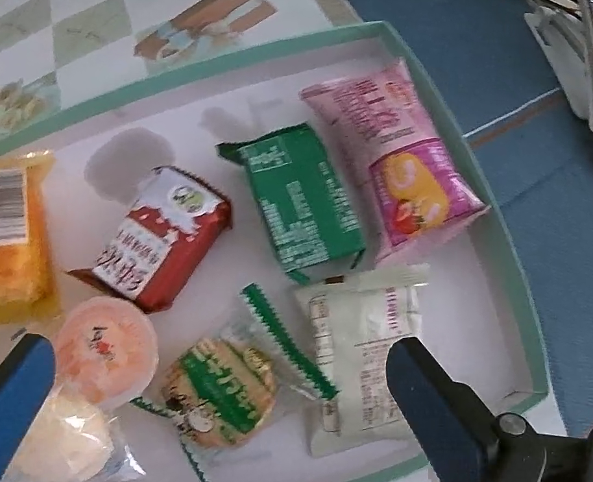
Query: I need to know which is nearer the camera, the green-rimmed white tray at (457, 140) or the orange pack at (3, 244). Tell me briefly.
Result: Going with the orange pack.
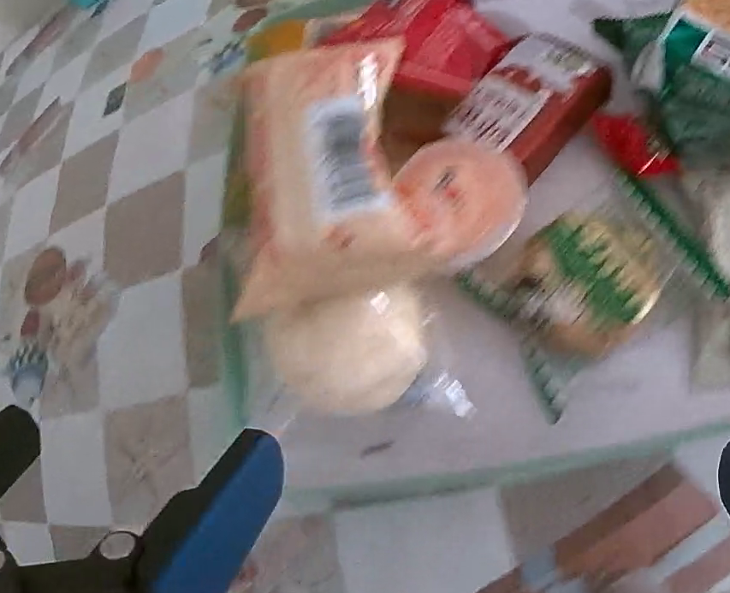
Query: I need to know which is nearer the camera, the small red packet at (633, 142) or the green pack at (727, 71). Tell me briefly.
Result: Going with the green pack.
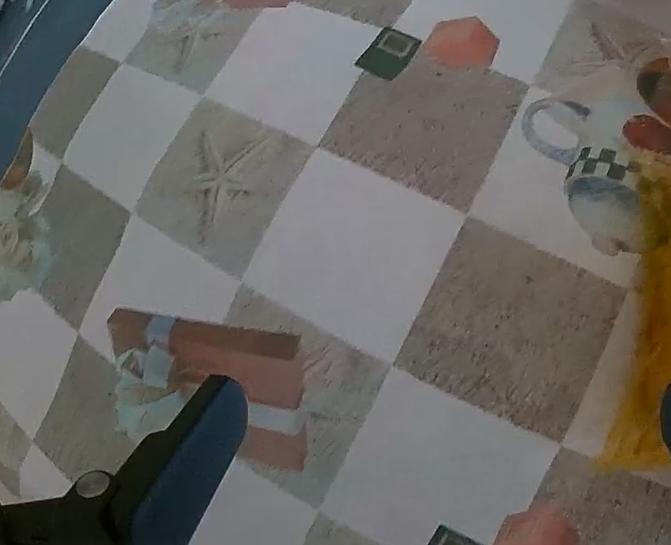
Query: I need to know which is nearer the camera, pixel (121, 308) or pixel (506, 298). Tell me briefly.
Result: Going with pixel (506, 298).
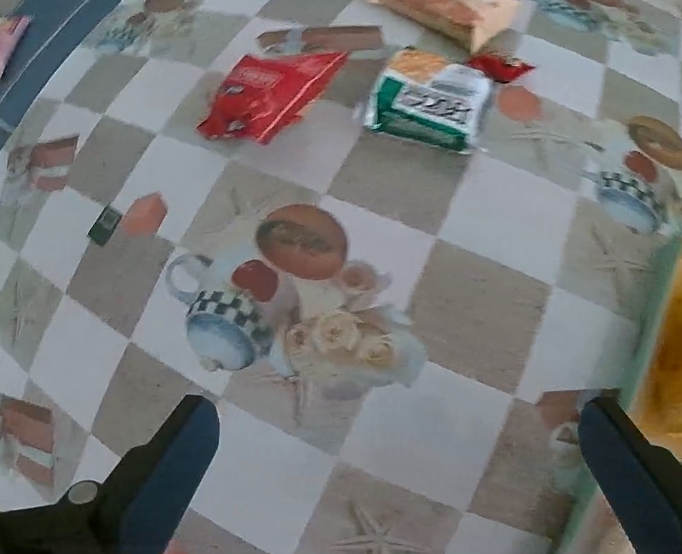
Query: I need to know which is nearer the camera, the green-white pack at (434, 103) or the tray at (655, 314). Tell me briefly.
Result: Going with the tray.
